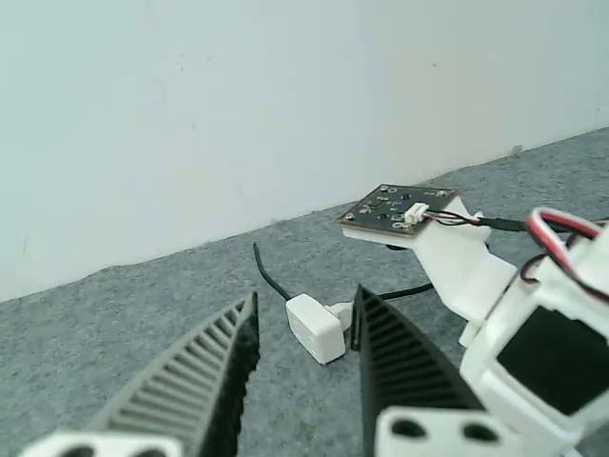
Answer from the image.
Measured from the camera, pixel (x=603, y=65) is 52.1 cm away.
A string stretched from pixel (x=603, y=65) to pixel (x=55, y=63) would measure 60.1 cm.
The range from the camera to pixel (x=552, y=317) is 12.8 cm.
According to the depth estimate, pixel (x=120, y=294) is 41.0 cm from the camera.
